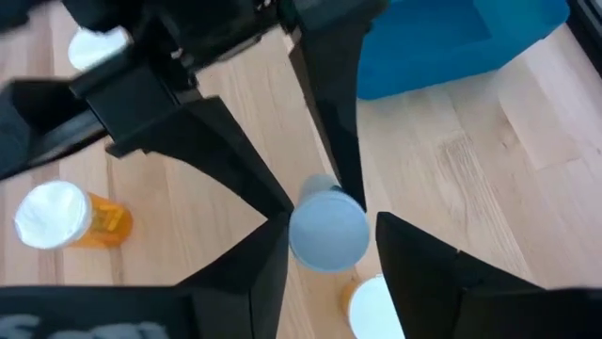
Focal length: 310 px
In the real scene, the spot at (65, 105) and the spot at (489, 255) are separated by 298 millimeters, point to point.
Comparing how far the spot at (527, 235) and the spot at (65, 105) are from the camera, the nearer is the spot at (65, 105).
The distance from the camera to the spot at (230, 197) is 269 millimeters.
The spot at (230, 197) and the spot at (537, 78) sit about 327 millimeters from each other.
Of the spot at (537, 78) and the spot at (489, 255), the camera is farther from the spot at (537, 78).
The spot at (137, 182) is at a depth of 272 millimeters.
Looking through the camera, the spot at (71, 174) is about 274 millimeters away.
